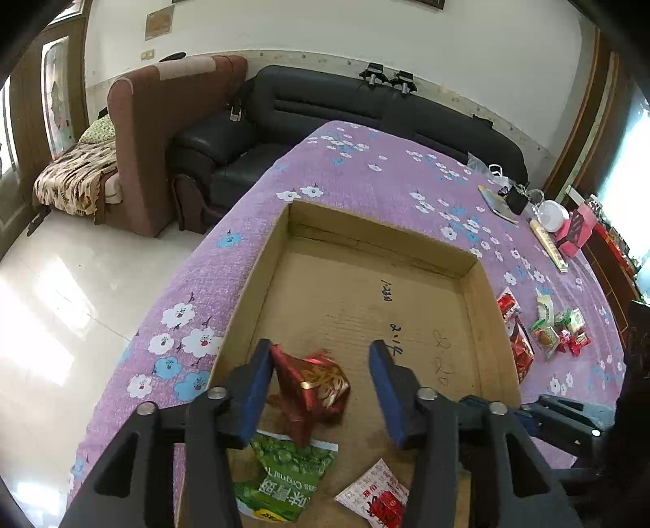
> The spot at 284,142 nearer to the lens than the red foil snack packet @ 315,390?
nope
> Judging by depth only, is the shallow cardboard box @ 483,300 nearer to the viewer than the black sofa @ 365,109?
yep
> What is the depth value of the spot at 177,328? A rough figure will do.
The depth is 151 millimetres.
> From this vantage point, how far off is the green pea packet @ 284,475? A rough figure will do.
Roughly 89 millimetres.
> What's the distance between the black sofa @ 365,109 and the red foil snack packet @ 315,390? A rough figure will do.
roughly 1440 millimetres
